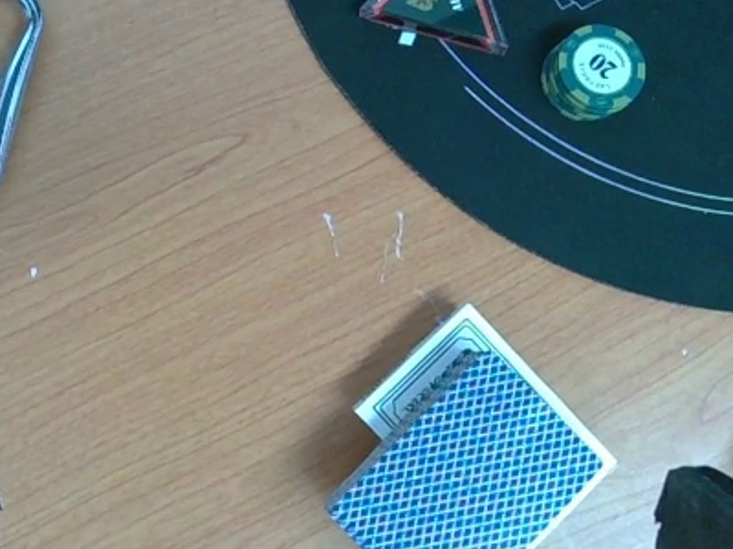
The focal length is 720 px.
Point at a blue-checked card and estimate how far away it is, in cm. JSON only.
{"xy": [482, 462], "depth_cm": 27.1}
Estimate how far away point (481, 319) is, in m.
0.294
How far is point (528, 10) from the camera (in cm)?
33.7
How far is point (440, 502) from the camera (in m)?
0.268
